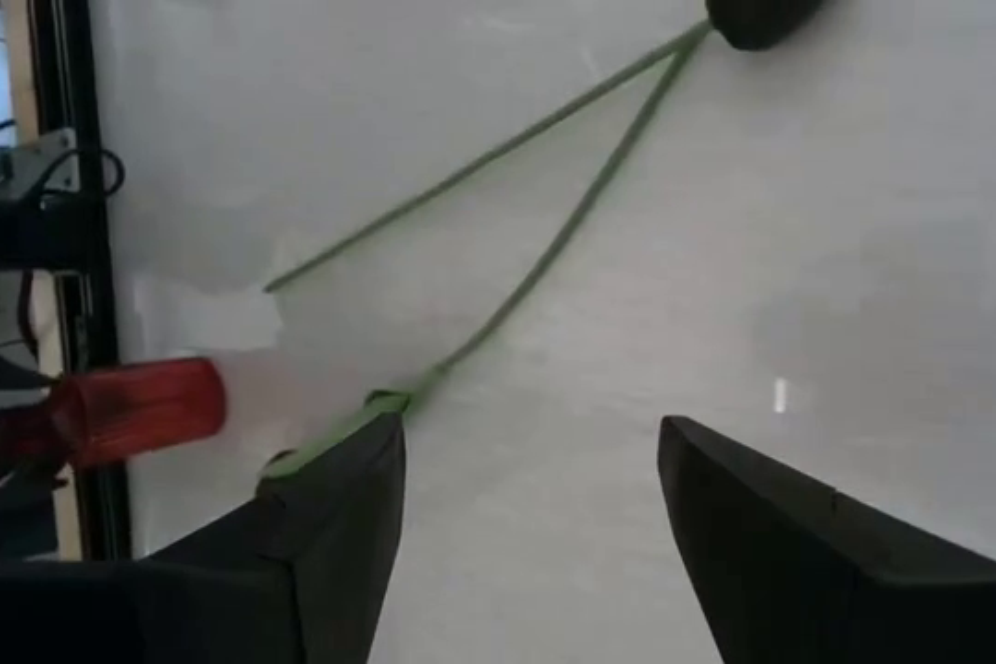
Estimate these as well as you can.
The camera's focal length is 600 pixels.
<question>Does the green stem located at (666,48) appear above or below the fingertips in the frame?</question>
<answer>Above.</answer>
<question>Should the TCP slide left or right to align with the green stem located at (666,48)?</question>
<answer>Right.</answer>
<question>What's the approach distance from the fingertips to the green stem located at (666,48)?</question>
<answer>About 5.9 inches.</answer>
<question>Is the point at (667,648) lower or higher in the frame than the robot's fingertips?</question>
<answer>Lower.</answer>
